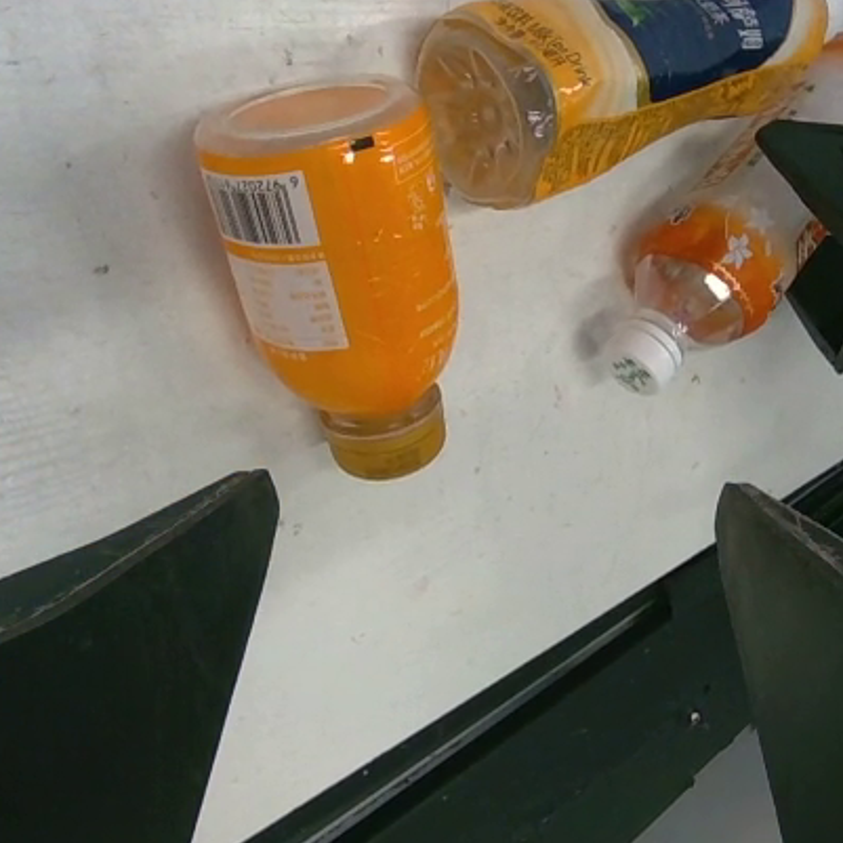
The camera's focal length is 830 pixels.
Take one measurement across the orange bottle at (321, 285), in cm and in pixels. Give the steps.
Actual span ≈ 5.9 cm
Edges: (243, 303), (450, 258)
Span in the image = √((450 - 243)² + (303 - 258)²) = 212 px
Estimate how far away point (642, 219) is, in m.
0.380
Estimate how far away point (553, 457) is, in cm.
37.3
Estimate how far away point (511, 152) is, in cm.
25.7
